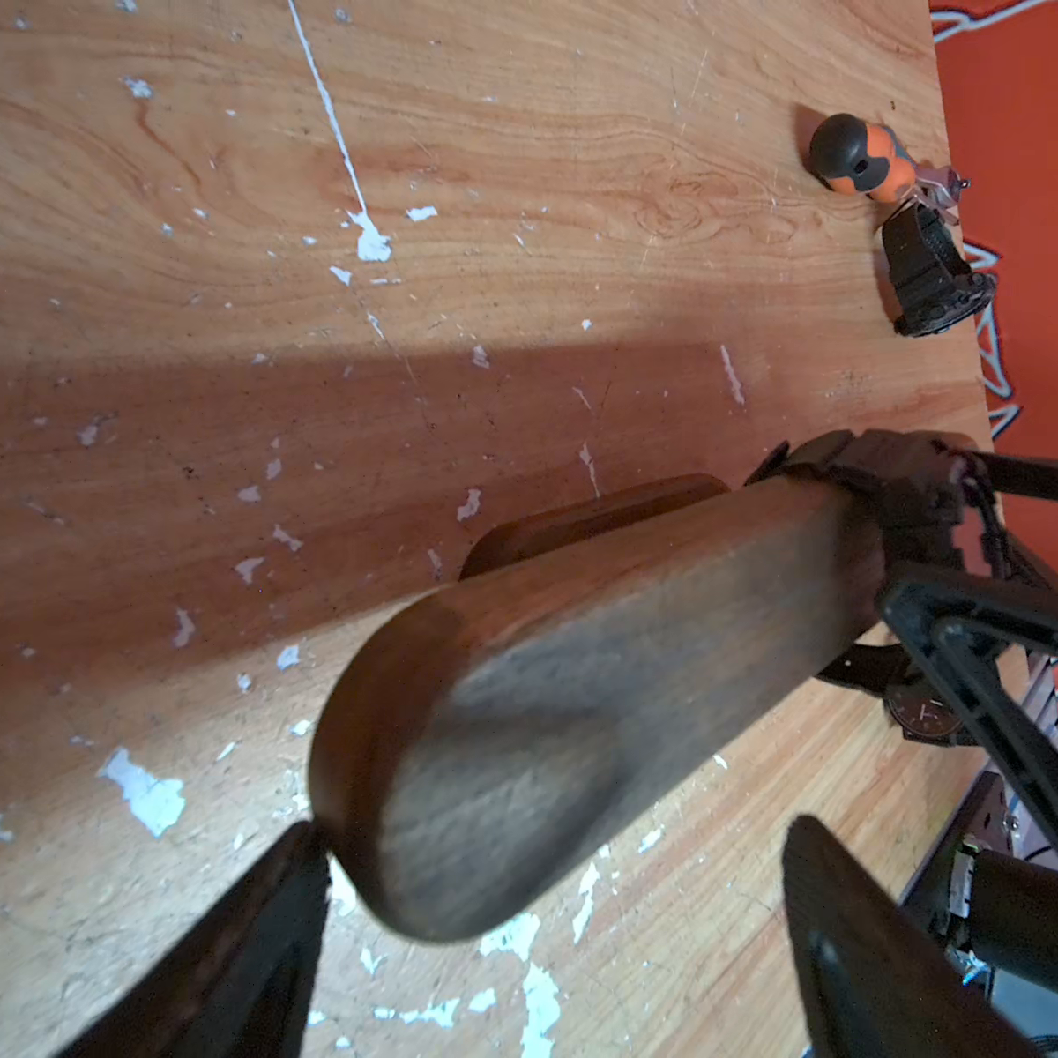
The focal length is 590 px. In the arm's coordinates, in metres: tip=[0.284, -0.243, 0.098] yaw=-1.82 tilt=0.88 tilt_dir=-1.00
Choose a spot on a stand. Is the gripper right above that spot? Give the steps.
Stand: pixel (608, 659)
Going straight down, the gripper lands at: (551, 846)
Offset right in the image: about 0.006 m
Offset up in the image: about 0.028 m
Image right, in the arm's axes = (cos(yaw), sin(yaw)) = (cos(-1.82), sin(-1.82)) = (-0.247, -0.969)
Image up, in the arm's axes = (-sin(yaw), cos(yaw)) = (0.969, -0.247)
Move = offset right * image right + offset up * image up = 0.006 * (-0.247, -0.969) + 0.028 * (0.969, -0.247) = (0.026, -0.013) m
Target = tip + move = (0.284, -0.243) + (0.026, -0.013) = (0.310, -0.256) m
Distance to move = sqrt(0.026^2 + (-0.013)^2) = 0.029 m
Lined up (within 0.02 m)? 0.029 >= 0.02, so no
